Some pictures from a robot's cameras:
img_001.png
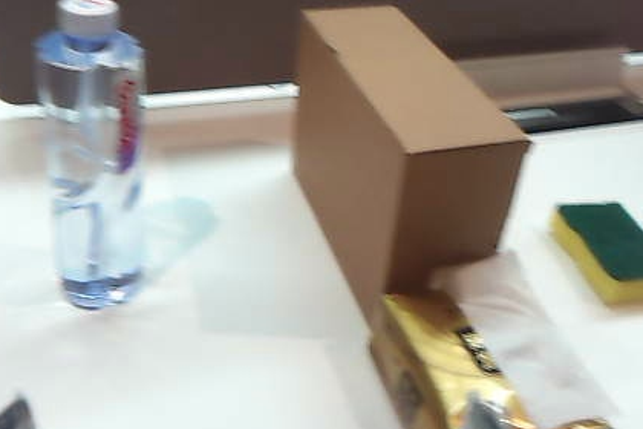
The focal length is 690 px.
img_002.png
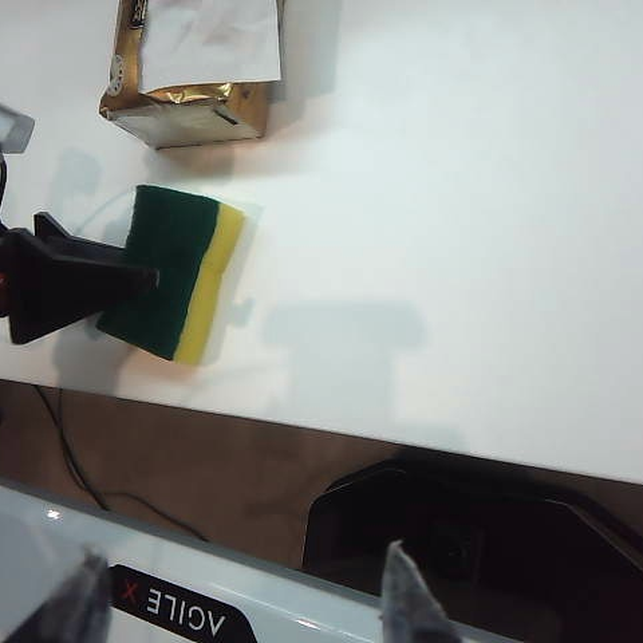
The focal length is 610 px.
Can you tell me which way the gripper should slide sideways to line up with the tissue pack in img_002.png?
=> left
